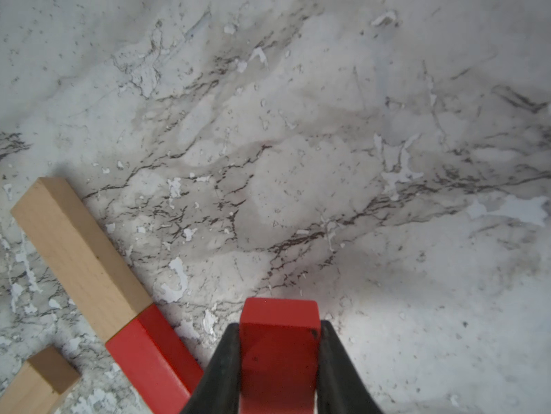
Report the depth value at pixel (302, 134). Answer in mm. 118 millimeters.
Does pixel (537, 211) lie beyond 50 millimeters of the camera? Yes.
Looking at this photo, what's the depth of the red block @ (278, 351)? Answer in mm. 85 millimeters.
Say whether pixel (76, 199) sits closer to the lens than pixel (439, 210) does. No.
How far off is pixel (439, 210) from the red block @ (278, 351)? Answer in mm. 95 millimeters.
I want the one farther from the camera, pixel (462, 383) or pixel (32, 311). Pixel (32, 311).
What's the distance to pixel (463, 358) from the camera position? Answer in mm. 117 millimeters.
